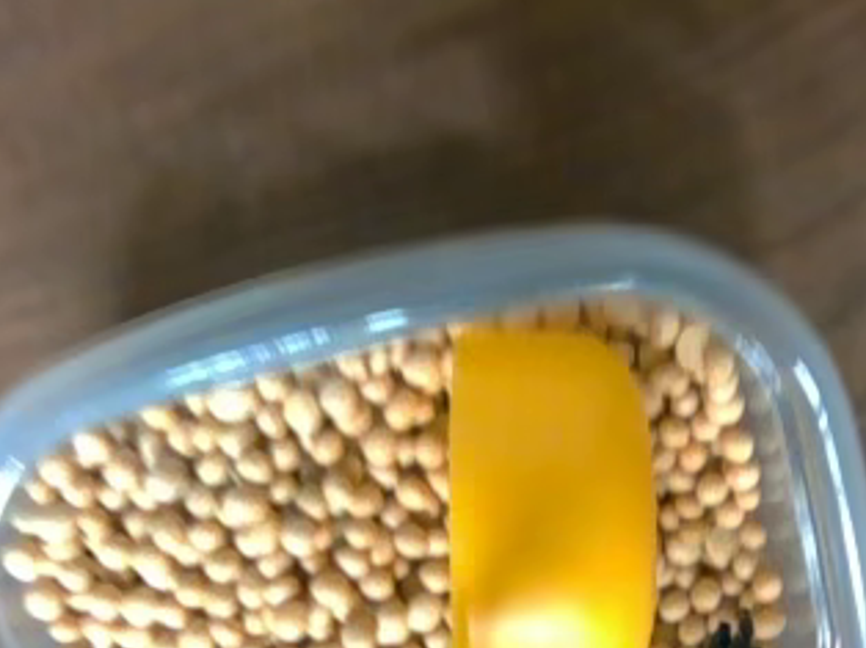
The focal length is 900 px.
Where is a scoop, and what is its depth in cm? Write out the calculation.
Pixel: (550, 439)
Opposite edges: (453, 624), (652, 624)
Size in the image = 652 - 453 = 199 px
Actual size: about 3.0 cm
Distance = focal length * actual size / size in the image = 900 * 3.0 / 199 = 13.6 cm
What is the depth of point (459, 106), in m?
0.195
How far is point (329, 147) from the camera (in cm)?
19.8
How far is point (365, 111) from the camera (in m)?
0.196
